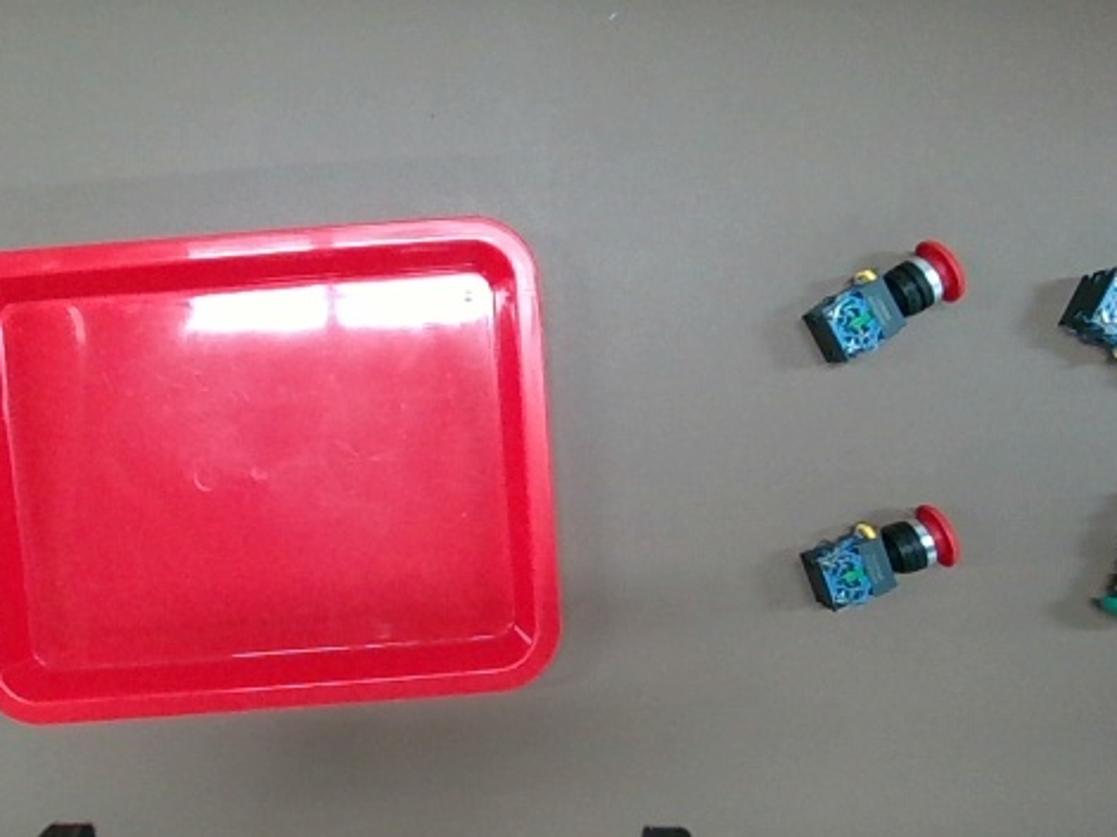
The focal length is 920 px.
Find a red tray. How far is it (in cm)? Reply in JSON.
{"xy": [250, 458], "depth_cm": 53.8}
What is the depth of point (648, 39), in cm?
51.8
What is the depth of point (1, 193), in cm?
52.1
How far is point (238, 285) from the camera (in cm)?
52.6
